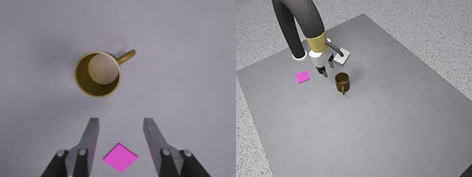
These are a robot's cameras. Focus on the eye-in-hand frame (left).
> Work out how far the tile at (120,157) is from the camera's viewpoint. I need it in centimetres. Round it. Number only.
33
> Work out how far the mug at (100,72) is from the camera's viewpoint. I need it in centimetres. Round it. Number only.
27
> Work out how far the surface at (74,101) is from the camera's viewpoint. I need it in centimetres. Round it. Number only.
29
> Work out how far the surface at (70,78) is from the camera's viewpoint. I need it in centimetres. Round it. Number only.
28
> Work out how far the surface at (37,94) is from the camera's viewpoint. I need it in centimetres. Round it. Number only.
29
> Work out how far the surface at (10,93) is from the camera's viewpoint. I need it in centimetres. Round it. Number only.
29
